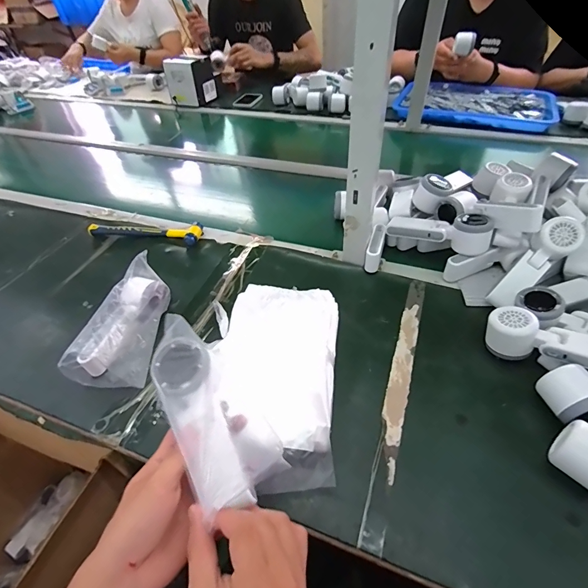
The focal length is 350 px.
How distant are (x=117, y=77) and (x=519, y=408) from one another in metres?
1.818

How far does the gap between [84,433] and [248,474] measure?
28.3 cm

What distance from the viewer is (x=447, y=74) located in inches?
45.74

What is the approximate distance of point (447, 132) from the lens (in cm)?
106.4

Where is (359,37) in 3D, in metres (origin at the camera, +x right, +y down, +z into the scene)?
(0.074, -0.292, 0.398)

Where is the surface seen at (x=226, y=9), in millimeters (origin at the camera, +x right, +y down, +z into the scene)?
(-290, -1217, 1495)

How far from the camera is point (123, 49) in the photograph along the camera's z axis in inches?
63.65

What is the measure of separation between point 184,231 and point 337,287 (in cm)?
33.5

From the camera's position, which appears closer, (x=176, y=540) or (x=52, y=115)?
(x=176, y=540)

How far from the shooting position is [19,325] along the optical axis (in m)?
0.586

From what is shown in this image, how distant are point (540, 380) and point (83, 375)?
0.604 m

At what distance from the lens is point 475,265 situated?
0.594 m

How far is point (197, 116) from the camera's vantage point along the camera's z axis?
1.323 metres

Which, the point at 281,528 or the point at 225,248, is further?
the point at 225,248

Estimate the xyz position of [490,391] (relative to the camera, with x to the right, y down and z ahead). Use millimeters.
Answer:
(256, 127, 455)

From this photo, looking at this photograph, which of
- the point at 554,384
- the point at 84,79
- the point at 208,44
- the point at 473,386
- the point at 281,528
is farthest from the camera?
the point at 84,79

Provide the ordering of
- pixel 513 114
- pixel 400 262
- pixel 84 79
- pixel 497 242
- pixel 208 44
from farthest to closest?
pixel 84 79 → pixel 208 44 → pixel 513 114 → pixel 400 262 → pixel 497 242

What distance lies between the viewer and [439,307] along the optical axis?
0.554m

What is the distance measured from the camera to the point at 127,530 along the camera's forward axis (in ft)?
0.867

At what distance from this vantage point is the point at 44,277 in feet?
2.189

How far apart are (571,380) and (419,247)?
13.02 inches

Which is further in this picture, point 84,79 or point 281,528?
point 84,79

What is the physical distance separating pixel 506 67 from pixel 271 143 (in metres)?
1.083
